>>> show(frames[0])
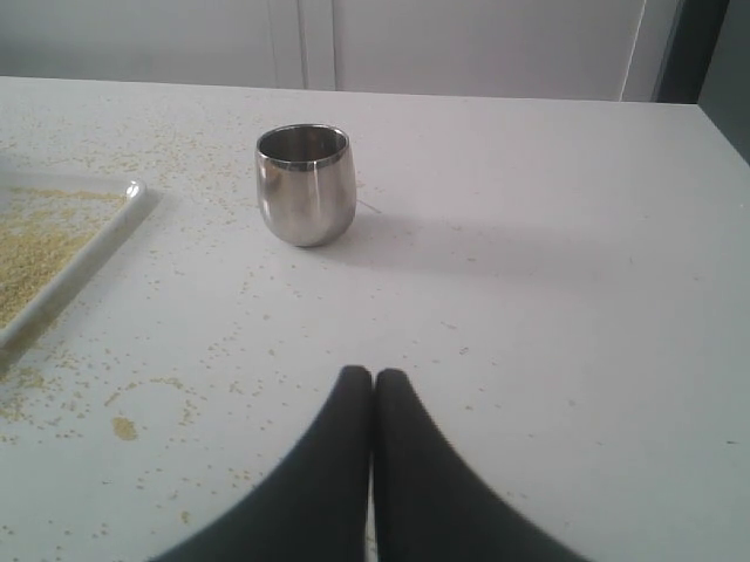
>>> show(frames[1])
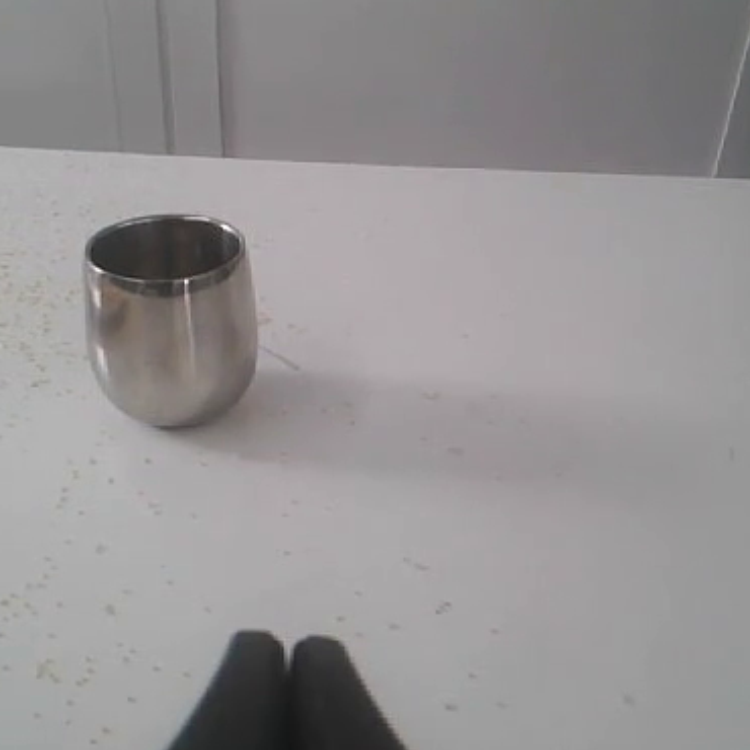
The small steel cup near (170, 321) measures 0.076 m across.
